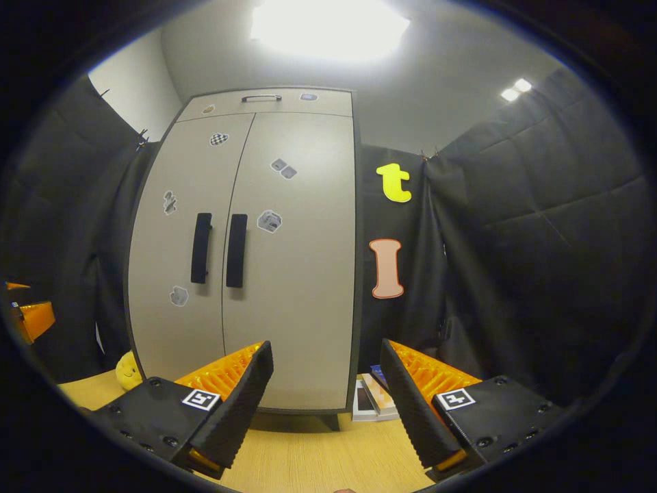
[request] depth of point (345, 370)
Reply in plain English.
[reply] About 0.363 meters.
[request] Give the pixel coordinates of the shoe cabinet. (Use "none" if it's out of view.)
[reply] (251, 253)
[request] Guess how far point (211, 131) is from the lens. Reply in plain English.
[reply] Close to 0.426 meters.
